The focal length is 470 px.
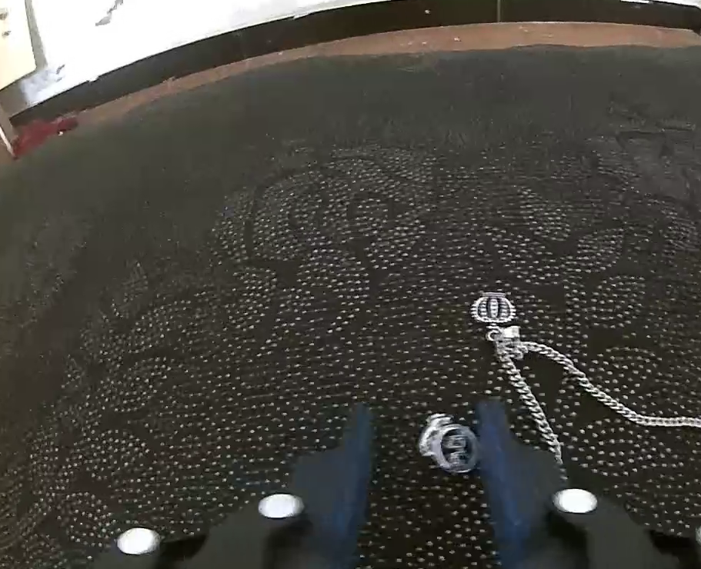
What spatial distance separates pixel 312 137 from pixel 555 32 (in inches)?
54.07

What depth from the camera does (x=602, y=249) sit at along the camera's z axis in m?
0.151

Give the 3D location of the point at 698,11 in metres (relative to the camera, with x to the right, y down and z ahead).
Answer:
(1.208, -1.024, 1.149)

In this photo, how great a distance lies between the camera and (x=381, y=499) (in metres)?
0.115

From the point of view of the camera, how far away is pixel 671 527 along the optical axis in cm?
9.2

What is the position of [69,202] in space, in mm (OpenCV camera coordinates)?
(-158, -46, 227)

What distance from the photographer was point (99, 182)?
23.2 centimetres

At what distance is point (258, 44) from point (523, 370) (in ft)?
4.699

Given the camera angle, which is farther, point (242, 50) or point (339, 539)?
point (242, 50)

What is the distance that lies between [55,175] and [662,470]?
0.335 meters

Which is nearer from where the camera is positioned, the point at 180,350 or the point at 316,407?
the point at 316,407

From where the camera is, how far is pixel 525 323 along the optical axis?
0.139 m

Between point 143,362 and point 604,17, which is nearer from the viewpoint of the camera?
point 143,362

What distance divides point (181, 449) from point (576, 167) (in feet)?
0.605

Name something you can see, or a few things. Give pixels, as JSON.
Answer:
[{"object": "thin silver chain necklace", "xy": [619, 407]}, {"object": "small silver ring-like charm", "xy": [450, 447]}]

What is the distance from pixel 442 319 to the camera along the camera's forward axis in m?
0.145

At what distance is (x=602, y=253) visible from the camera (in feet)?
0.493

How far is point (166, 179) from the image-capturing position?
0.718 feet
